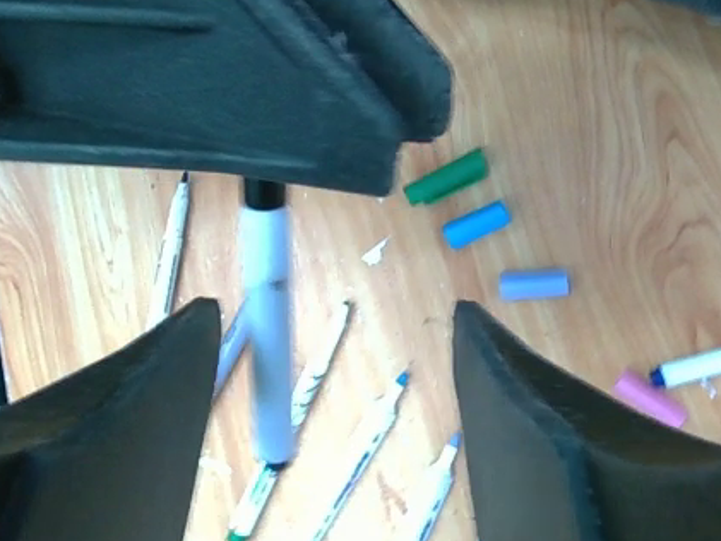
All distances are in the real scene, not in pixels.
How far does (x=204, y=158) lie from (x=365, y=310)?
0.760ft

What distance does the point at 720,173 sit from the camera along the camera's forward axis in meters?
0.293

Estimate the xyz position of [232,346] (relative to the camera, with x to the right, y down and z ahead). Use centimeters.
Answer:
(-6.5, 3.8, 33.9)

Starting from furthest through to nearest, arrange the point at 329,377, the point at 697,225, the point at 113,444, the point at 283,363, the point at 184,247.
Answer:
the point at 184,247 → the point at 329,377 → the point at 697,225 → the point at 283,363 → the point at 113,444

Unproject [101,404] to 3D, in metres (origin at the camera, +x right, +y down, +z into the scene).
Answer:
(-0.034, 0.018, 0.089)

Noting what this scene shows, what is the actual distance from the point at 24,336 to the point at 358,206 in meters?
0.207

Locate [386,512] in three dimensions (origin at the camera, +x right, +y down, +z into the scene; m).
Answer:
(0.012, 0.114, 0.320)

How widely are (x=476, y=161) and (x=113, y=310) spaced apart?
0.211 metres

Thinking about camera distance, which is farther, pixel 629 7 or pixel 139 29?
pixel 629 7

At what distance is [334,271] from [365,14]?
23.9 centimetres

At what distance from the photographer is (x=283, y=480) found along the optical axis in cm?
33.5

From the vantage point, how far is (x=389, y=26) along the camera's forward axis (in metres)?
0.101

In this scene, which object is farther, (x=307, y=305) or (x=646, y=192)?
(x=307, y=305)

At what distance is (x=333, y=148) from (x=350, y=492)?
260mm

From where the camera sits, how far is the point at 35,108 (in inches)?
4.38

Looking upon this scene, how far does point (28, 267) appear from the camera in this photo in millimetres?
383

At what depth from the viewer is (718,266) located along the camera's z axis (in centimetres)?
29.1

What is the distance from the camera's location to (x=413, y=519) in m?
0.316

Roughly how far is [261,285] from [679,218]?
0.239 m

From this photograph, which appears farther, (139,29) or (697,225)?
(697,225)

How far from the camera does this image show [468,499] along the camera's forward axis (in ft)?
1.021

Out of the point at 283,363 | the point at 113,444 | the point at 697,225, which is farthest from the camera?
the point at 697,225

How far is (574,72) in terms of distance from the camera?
31.2 cm
